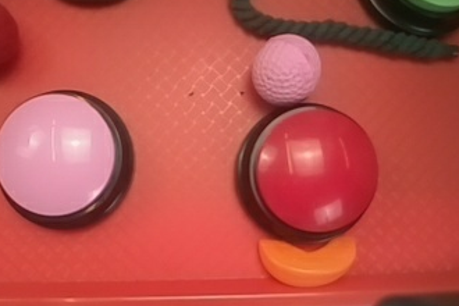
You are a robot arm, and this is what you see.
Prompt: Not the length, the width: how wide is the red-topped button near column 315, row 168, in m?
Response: About 0.074 meters

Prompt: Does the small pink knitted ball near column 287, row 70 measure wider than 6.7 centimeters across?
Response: No

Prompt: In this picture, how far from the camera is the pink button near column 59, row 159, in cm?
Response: About 25.9 centimeters

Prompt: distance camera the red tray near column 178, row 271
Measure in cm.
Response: About 28.9 centimeters

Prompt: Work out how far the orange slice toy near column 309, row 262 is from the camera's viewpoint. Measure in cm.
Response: About 27.8 centimeters

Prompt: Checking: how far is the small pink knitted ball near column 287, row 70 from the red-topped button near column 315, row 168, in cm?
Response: About 5.8 centimeters

